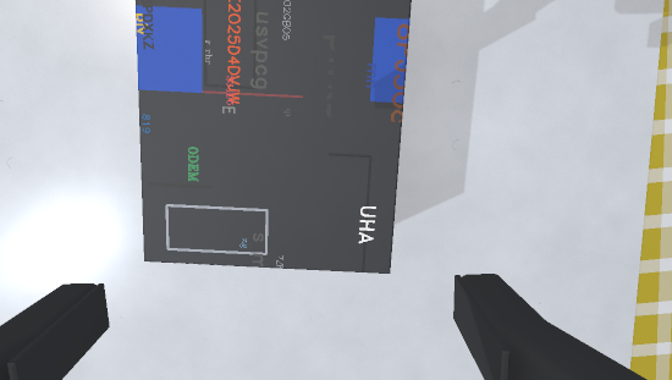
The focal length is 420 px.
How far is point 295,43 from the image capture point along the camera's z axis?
0.18 meters

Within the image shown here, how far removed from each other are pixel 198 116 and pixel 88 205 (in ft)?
0.40

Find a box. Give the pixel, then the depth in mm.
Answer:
[270,124], 185 mm

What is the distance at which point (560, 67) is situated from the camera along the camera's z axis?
0.23m

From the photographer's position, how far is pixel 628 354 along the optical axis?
0.916 ft

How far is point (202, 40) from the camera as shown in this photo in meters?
0.18

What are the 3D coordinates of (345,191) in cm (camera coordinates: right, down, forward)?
(0.4, 0.0, 19.3)

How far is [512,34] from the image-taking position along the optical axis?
22.8 centimetres

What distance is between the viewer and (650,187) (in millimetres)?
252

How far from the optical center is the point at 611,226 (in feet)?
0.84

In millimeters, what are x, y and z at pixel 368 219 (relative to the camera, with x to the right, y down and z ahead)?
(15, 13, 196)

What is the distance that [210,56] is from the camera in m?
0.18
